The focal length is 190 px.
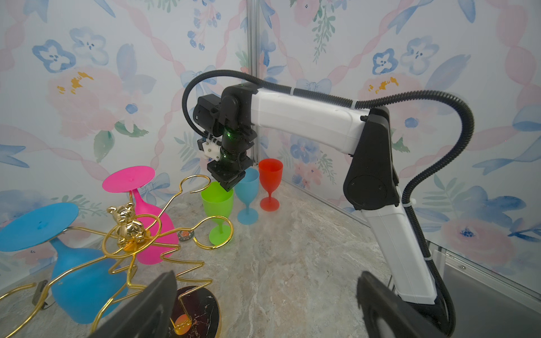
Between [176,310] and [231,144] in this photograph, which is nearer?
[231,144]

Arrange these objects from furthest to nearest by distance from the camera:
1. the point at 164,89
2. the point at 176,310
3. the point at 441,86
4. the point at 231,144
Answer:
the point at 164,89 > the point at 441,86 > the point at 176,310 > the point at 231,144

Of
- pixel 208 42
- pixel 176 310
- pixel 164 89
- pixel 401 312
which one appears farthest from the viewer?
pixel 208 42

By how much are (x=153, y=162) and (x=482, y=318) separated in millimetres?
988

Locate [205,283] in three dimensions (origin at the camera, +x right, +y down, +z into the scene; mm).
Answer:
(-147, 251, 456)

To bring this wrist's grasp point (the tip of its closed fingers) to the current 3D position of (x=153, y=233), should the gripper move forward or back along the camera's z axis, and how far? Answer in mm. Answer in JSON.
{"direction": "forward", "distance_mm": 169}

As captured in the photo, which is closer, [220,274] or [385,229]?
[385,229]

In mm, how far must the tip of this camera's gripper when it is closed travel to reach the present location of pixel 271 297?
439

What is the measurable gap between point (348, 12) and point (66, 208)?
28.69 inches

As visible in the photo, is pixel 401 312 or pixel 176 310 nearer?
pixel 401 312

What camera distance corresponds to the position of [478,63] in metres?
0.400

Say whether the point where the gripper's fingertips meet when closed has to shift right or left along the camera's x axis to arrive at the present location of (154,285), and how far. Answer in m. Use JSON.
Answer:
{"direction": "left", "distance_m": 0.048}

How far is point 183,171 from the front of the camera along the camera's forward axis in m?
0.753

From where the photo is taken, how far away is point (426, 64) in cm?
45.2

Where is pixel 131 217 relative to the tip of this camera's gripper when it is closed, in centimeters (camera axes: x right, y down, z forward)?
(-16.8, 0.2, 13.9)

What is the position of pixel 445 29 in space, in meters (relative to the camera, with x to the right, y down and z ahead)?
(0.387, -0.291, 0.412)

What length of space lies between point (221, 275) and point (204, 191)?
0.214 metres

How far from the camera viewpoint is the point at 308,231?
24.66 inches

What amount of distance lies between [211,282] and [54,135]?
0.514 m

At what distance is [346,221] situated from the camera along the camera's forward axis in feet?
2.174

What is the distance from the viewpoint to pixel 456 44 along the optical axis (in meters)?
0.409

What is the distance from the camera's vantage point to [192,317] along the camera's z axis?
0.409 metres

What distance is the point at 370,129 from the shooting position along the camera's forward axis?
245 mm

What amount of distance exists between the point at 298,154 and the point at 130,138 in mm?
612

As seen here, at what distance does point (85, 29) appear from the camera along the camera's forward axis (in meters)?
0.442

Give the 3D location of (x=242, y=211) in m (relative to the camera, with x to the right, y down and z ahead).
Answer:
(-0.088, 0.132, 0.687)

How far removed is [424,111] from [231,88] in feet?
1.629
